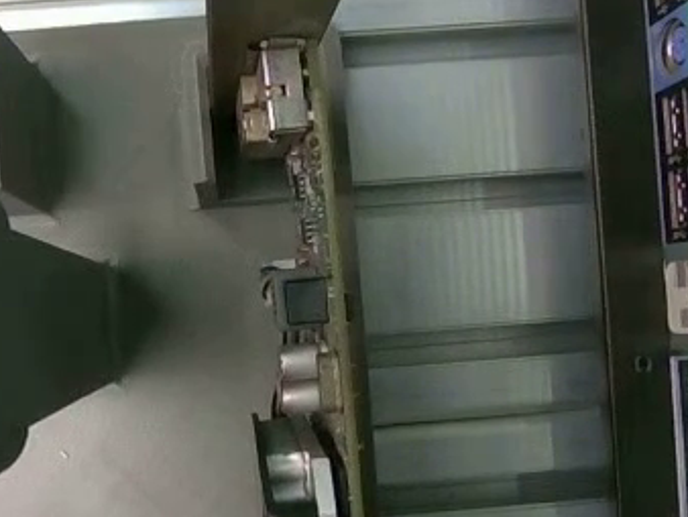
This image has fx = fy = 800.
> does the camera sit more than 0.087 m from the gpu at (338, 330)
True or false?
true
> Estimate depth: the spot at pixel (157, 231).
0.204 m
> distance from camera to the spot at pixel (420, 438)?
0.215 m
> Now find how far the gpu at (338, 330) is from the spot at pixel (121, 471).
0.100 m
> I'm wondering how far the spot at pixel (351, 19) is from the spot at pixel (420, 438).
0.113 m
